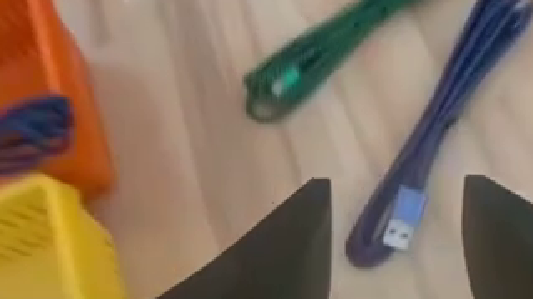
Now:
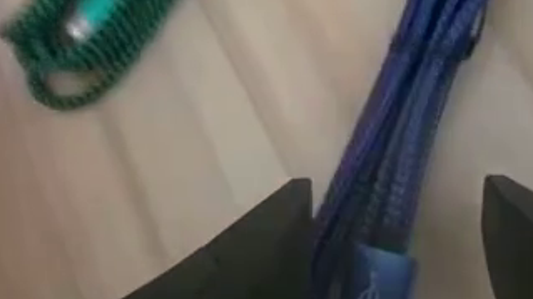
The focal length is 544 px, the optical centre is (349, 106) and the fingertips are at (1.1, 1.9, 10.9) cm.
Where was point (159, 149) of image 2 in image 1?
[307, 148]
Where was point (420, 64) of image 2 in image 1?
[433, 125]
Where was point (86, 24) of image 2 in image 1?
[281, 85]
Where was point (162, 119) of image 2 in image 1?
[310, 134]
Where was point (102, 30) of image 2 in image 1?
[288, 89]
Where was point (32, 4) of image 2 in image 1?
[259, 72]
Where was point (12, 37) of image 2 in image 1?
[248, 85]
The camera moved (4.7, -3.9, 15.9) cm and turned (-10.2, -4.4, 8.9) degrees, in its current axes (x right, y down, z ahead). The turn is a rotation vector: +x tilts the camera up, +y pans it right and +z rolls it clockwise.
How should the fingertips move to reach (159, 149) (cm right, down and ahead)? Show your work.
Same point in image 1: (307, 148)
Lens distortion: small
Corrected for the turn = (307, 148) rotated by (10.2, 4.4, -8.9) degrees = (348, 54)
Parallax in x = 348 − 159 = 189 px
Pixels from centre = 348 − 349 = -1 px
Depth = (focal length × move right − pixels from centre × move ahead) ÷ parallax = (544 × 4.7 − (-1) × 15.9) ÷ 189 = (2556.8 − (-15.9)) ÷ 189 = 2572.7 ÷ 189 = 13.6 cm
Right of the camera = (x − centre x) × depth ÷ focal length = (159 − 349) × 13.6 ÷ 544 = -4.8 cm
Down from the camera = (y − centre y) × depth ÷ focal length = (149 − 106) × 13.6 ÷ 544 = 1.1 cm
From the fingertips = (right, down, depth) − fingertips = (-4.8, 1.1, 13.6) − (1.1, 1.9, 10.9) = (-5.9, -0.8, 2.7) cm
Between the fingers? no
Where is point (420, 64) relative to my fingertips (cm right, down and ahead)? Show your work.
Same point in image 1: (433, 125)
Lens distortion: small
Corrected for the turn = (433, 125) rotated by (10.2, 4.4, -8.9) degrees = (472, 11)
Parallax in y = 11 − 64 = -53 px
Pixels from centre = 11 − 106 = -95 px
Depth = (focal length × move down − pixels from centre × move ahead) ÷ parallax = (544 × (-3.9) − (-95) × 15.9) ÷ (-53) = (-2121.6 − (-1510.5)) ÷ (-53) = -611.1 ÷ (-53) = 11.5 cm
Right of the camera = (x − centre x) × depth ÷ focal length = (420 − 349) × 11.5 ÷ 544 = 1.5 cm
Down from the camera = (y − centre y) × depth ÷ focal length = (64 − 106) × 11.5 ÷ 544 = -0.9 cm
From the fingertips = (right, down, depth) − fingertips = (1.5, -0.9, 11.5) − (1.1, 1.9, 10.9) = (0.4, -2.8, 0.6) cm
Between the fingers? no
